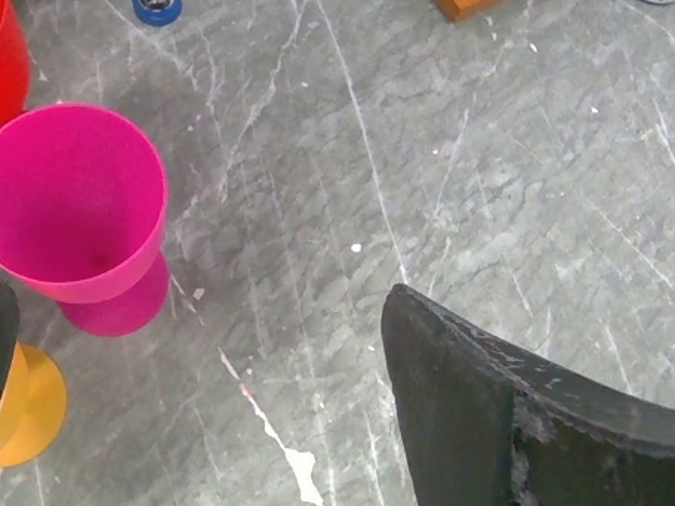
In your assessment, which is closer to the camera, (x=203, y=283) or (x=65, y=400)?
(x=65, y=400)

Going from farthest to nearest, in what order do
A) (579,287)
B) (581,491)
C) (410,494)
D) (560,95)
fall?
(560,95)
(579,287)
(410,494)
(581,491)

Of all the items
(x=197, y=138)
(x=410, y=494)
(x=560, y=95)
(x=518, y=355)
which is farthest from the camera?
(x=560, y=95)

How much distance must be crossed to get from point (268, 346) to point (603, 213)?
0.862 feet

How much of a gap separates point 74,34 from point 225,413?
0.299m

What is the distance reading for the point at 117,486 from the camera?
374mm

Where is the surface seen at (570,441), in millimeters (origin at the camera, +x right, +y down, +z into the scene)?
(25, 20, 76)

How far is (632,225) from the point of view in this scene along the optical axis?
50.0cm

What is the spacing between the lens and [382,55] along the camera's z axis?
1.635 feet

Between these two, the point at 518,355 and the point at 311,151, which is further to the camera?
the point at 311,151

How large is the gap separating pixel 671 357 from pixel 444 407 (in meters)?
0.417

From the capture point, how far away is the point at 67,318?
0.393 metres

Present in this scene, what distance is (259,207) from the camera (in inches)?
17.42

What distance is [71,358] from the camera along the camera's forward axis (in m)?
0.388

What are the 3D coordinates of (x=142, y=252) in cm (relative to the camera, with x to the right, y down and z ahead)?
(-8.4, 0.0, 26.7)

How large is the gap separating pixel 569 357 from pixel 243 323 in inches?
8.58

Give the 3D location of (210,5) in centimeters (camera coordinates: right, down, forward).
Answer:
(-9.8, -19.4, 48.1)

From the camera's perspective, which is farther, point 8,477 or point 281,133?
point 281,133

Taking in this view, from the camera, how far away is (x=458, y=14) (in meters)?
0.508

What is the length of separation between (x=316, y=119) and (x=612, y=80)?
239 millimetres

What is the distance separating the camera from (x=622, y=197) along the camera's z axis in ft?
1.657

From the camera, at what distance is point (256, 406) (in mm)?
406

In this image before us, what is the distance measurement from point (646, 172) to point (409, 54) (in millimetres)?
195
